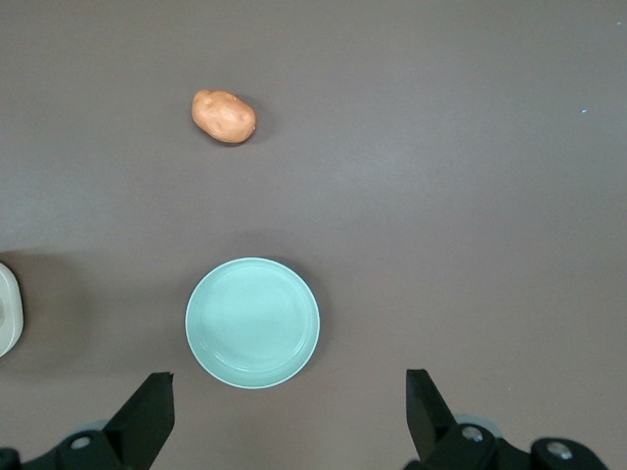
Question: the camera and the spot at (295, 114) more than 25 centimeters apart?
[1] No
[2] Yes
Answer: 2

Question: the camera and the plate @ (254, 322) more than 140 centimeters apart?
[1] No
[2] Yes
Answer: 1

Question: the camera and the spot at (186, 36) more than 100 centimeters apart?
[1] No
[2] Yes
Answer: 1

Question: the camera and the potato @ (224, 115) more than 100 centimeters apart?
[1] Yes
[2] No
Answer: 2

